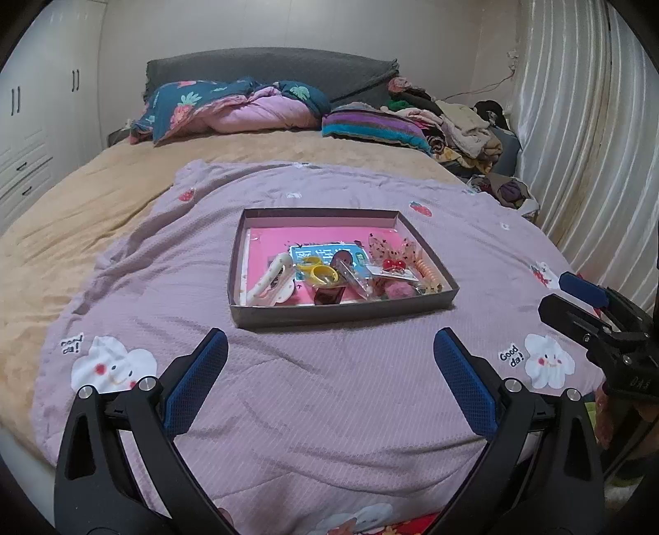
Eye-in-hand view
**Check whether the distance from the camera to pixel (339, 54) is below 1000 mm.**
No

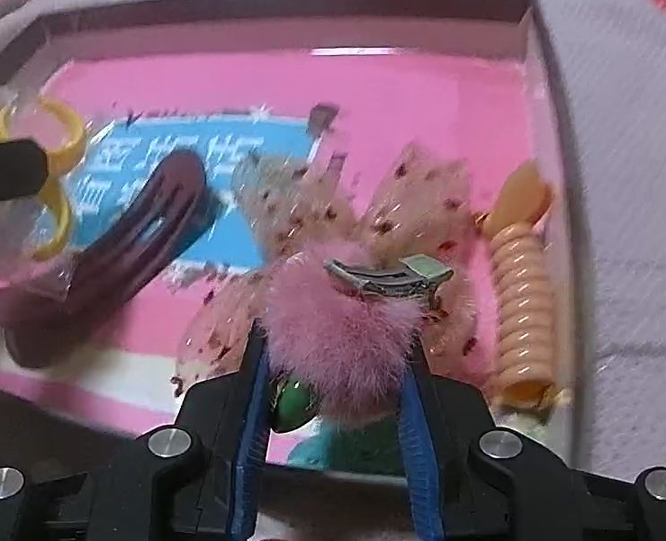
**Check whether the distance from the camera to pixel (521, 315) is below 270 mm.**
Yes

